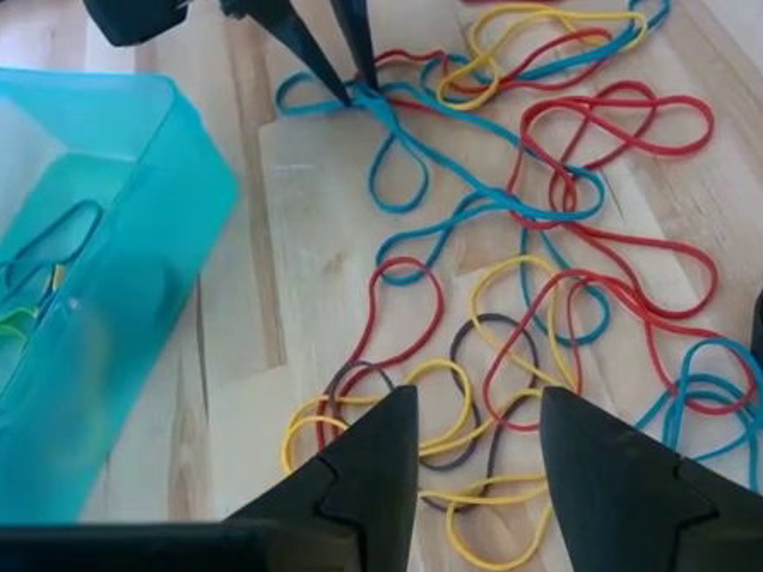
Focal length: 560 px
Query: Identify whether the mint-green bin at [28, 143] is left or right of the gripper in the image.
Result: Left
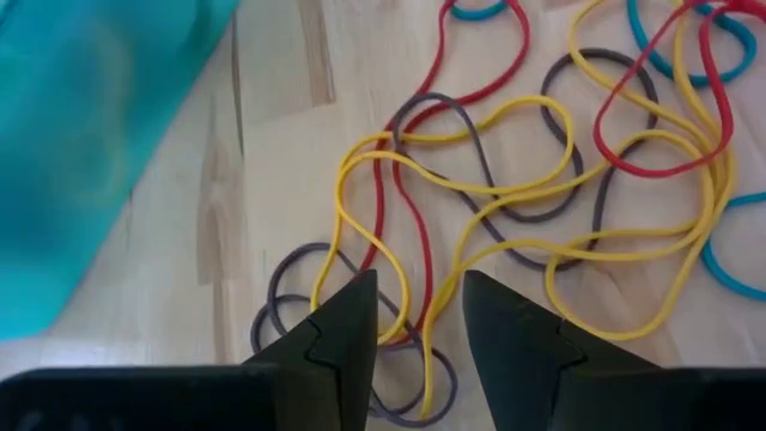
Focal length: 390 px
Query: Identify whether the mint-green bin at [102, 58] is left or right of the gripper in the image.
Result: Left
